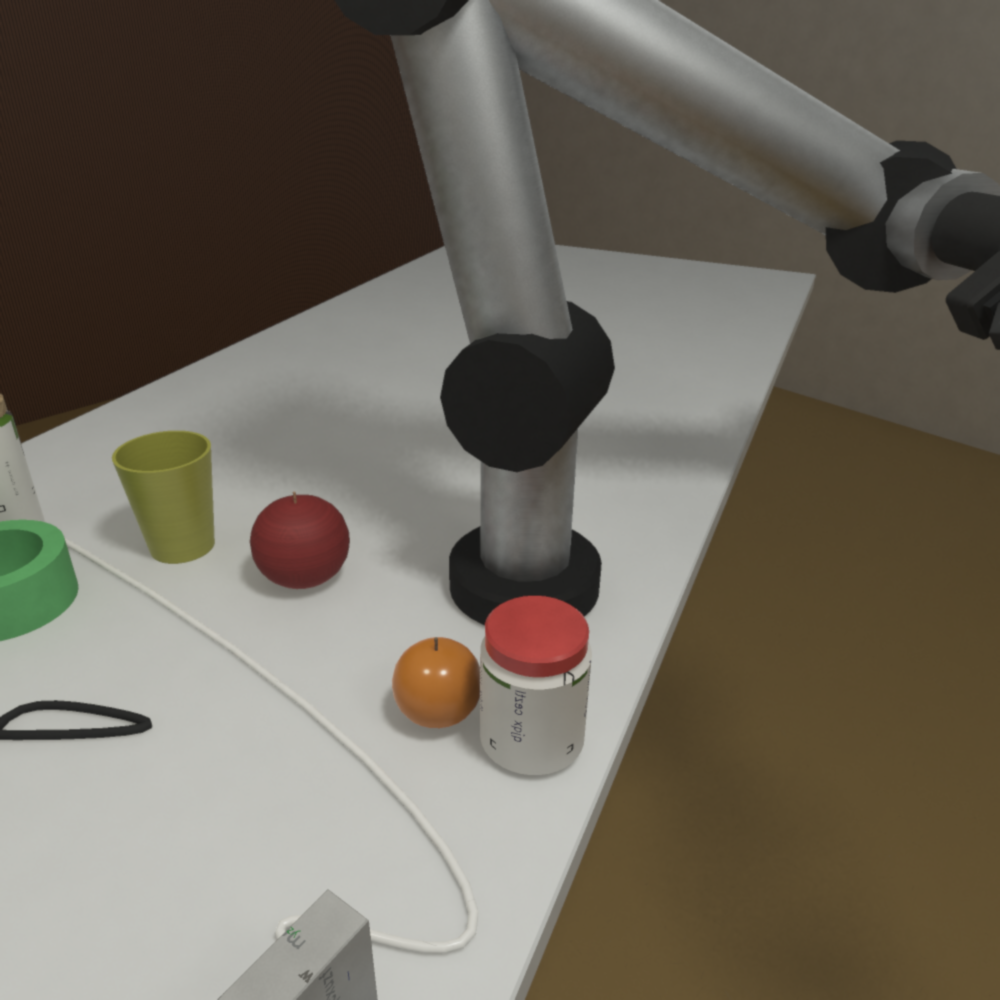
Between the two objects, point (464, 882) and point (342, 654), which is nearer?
point (464, 882)

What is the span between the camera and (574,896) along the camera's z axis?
56.73 inches

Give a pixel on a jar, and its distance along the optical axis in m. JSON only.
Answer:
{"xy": [534, 684], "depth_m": 0.498}

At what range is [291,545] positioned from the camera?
668mm

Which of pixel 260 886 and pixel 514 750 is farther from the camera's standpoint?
pixel 514 750

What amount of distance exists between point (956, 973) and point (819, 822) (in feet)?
1.030

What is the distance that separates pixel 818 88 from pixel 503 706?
3109 mm

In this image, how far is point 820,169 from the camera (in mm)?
592

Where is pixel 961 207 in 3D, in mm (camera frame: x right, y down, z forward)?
(320, -203, 574)

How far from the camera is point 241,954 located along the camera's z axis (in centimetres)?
43.6

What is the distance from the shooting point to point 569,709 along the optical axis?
1.686 feet

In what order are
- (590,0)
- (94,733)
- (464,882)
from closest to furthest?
1. (464,882)
2. (590,0)
3. (94,733)

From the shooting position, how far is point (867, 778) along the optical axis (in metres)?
1.674

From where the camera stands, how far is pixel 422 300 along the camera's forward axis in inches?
56.93

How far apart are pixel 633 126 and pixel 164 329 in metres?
3.128

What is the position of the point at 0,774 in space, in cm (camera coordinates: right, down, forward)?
(-32.4, 17.8, 53.7)

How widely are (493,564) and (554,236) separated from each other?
360.6 cm

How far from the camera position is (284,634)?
0.662 m
